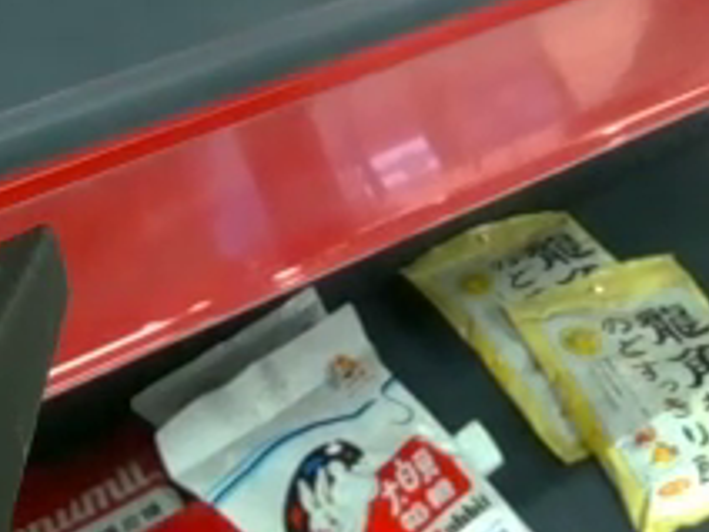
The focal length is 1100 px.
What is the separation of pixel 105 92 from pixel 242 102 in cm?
2.6

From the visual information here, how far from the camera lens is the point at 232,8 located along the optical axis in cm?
23.6

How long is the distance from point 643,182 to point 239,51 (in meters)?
0.659

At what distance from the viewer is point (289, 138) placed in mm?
220

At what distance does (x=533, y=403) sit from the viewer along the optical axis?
67.1cm

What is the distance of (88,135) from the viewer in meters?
0.204

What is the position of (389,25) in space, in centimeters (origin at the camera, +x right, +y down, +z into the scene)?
(0.8, -4.9, 22.7)

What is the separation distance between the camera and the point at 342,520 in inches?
22.73

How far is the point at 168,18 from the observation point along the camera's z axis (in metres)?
0.234

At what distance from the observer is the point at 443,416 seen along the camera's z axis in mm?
676

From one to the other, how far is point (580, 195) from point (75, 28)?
24.49 inches

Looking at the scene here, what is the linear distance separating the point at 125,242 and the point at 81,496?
0.444m

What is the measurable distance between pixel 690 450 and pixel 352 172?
0.464 metres

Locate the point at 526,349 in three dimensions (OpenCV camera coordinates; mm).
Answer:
(111, 55, 692)

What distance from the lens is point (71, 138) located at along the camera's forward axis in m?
0.203

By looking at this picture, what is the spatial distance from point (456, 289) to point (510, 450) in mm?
126

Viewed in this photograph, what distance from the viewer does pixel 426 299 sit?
746 mm

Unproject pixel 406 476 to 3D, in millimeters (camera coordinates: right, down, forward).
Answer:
(30, 117, 596)
